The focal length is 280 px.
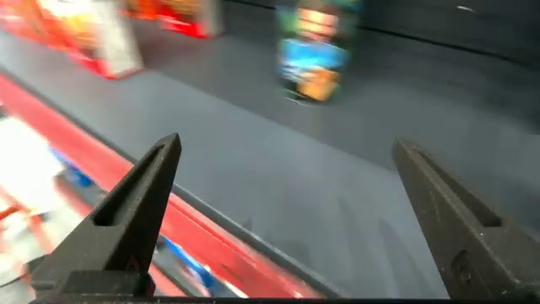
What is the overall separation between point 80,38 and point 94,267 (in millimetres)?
413

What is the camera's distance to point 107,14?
13.91 inches

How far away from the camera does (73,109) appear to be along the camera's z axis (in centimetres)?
33.9

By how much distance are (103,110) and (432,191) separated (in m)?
0.358

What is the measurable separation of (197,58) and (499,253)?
430 millimetres

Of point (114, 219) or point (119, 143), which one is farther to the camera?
point (119, 143)

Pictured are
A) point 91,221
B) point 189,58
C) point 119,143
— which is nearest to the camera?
point 91,221

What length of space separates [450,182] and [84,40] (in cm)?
44.1

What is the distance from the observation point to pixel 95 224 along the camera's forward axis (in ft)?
0.252

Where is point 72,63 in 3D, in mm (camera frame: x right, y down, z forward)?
(-308, -138, 426)

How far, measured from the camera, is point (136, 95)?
35.4cm

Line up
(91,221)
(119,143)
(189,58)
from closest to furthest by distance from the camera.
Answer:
1. (91,221)
2. (119,143)
3. (189,58)

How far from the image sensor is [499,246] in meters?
0.071

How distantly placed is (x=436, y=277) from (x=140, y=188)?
183 mm

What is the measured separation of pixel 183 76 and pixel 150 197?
32.7 cm

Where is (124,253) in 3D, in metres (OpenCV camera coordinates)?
(-0.039, 0.027, 0.073)

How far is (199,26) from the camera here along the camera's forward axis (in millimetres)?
490

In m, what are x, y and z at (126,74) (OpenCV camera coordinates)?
(-0.207, -0.112, 0.396)

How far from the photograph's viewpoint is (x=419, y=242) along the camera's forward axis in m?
0.189

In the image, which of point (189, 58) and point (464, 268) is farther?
point (189, 58)

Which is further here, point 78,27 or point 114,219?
point 78,27

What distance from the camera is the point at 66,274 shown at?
0.203 feet

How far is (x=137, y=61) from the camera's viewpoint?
427 mm
